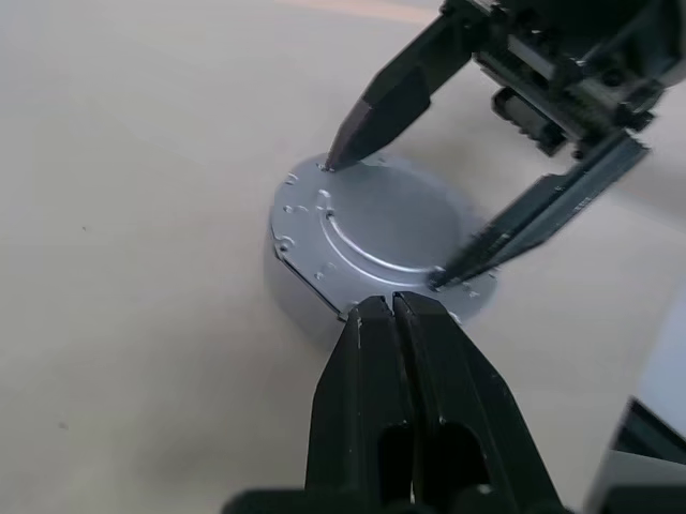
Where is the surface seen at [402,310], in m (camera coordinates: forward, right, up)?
(0.085, 0.012, -0.010)

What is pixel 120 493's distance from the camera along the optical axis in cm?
11.2

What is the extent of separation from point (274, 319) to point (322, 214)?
0.140 ft

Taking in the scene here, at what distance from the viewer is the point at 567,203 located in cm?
12.9

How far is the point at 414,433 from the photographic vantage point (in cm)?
6.1

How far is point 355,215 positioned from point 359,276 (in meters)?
0.03

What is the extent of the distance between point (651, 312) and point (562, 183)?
0.462 ft

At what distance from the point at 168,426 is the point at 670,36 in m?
0.18

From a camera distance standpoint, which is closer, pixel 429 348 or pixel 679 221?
pixel 429 348

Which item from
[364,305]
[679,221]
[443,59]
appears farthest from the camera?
[679,221]

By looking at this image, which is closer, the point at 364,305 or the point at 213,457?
the point at 364,305

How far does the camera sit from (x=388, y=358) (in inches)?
2.71

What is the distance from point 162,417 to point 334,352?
0.268 ft

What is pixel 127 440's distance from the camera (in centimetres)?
12.0

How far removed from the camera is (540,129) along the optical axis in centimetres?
15.8

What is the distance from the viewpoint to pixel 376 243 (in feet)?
0.51

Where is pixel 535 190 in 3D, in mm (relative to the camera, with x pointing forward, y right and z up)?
(134, 61, 23)

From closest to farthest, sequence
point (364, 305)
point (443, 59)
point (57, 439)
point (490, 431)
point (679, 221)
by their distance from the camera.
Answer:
point (490, 431) < point (364, 305) < point (57, 439) < point (443, 59) < point (679, 221)

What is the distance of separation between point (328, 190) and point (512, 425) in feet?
0.40

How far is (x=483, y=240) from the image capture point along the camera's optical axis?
136 millimetres

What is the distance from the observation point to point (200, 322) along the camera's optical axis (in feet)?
0.48

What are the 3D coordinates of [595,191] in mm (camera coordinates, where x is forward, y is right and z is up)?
(129, 78, 22)
